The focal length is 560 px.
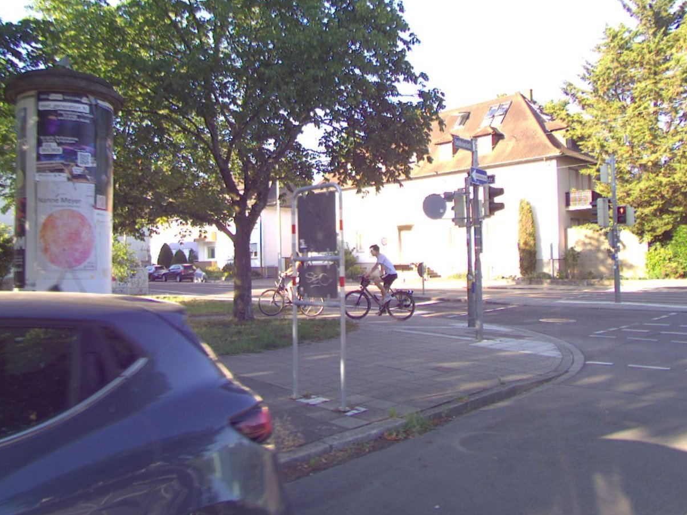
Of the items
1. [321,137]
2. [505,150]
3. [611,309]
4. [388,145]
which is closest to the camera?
[388,145]

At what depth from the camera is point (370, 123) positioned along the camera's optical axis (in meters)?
13.5

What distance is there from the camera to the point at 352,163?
14.1 m

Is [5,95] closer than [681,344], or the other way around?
[5,95]

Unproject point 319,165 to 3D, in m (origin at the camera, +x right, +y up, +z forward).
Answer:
(-0.68, 2.38, 15.11)

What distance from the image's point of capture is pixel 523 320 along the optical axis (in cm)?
1455

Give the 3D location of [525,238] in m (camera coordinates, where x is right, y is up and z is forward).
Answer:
(11.00, 1.15, 35.97)

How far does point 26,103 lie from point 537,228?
33.0 metres

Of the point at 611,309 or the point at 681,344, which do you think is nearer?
the point at 681,344

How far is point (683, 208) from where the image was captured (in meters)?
32.6

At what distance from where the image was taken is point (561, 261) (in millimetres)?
35687

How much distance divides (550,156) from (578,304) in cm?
1990

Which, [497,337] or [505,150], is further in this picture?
[505,150]

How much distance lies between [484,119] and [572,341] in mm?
34894

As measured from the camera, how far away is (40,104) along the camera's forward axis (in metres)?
7.27

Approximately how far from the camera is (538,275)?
117 ft

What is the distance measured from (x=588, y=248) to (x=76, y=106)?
3340 centimetres

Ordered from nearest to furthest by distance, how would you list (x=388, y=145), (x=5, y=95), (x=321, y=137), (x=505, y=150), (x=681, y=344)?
(x=5, y=95) → (x=681, y=344) → (x=388, y=145) → (x=321, y=137) → (x=505, y=150)

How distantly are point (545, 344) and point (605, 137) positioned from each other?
23693mm

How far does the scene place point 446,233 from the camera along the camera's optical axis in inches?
1609

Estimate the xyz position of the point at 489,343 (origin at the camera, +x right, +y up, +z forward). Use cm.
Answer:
(252, -145, 1027)

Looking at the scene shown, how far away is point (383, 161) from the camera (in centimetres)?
1400

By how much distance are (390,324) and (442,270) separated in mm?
28844
